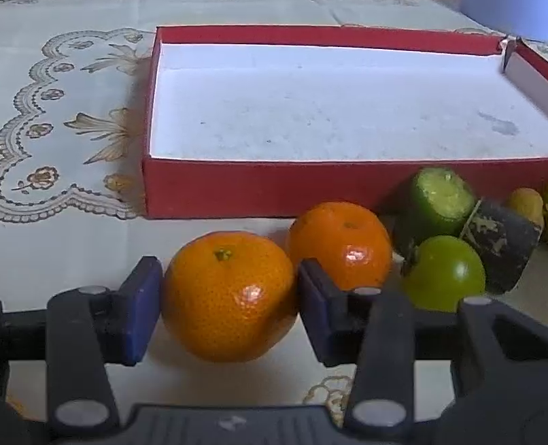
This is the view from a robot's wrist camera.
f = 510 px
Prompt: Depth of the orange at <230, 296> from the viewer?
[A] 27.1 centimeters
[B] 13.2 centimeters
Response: [B] 13.2 centimeters

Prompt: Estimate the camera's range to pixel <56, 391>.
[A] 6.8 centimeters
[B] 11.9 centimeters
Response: [A] 6.8 centimeters

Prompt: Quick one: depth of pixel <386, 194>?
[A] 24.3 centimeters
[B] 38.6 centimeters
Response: [A] 24.3 centimeters

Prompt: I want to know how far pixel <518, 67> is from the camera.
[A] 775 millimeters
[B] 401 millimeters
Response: [B] 401 millimeters

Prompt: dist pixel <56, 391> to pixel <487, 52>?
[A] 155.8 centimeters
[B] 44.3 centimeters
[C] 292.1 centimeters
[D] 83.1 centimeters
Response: [B] 44.3 centimeters

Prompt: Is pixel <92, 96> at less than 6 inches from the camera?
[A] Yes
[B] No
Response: [B] No

